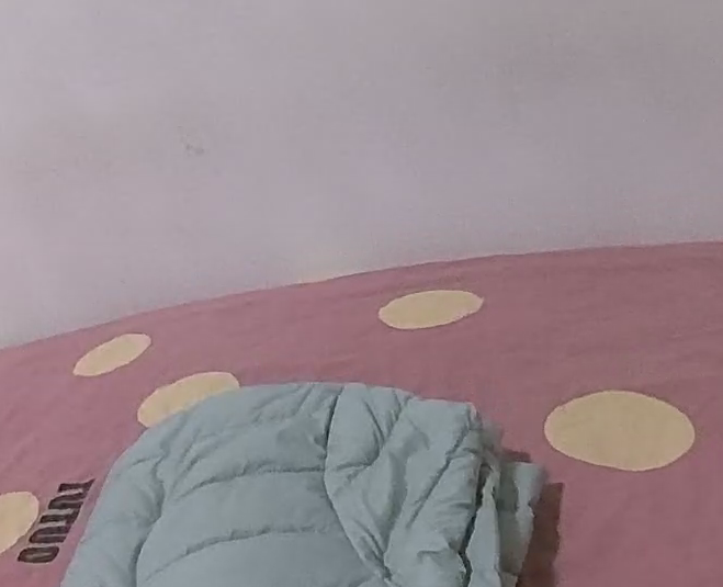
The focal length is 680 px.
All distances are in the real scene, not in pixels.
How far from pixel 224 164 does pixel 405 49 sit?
267 mm

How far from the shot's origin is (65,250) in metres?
0.927

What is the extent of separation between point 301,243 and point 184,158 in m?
0.196

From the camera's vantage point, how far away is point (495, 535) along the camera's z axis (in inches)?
11.69

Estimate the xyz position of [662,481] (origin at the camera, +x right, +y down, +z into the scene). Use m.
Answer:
(0.187, 0.112, 0.376)

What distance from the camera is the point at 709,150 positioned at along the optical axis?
75.8 centimetres

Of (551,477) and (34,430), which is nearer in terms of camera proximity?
(551,477)

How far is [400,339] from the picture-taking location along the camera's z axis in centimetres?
64.6

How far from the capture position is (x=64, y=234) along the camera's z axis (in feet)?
3.011

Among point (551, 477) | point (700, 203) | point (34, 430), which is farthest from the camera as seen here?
point (700, 203)

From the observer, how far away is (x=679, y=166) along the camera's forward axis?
0.772 metres

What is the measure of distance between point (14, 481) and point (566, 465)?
0.493 m

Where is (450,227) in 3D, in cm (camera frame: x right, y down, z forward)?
(11.0, -8.5, 84.5)

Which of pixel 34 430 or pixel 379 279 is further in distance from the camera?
pixel 379 279

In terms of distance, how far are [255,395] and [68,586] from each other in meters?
0.165

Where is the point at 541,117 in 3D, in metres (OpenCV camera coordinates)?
(0.209, -0.221, 0.784)

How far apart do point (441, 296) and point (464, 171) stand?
7.26 inches

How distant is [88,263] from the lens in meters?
0.928

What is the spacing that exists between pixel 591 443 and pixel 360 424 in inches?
6.62

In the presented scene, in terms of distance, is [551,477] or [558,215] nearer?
[551,477]

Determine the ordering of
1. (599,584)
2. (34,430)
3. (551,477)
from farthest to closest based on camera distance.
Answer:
(34,430) → (551,477) → (599,584)

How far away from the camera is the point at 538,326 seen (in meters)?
0.617

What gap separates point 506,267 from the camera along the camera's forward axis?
0.782 metres
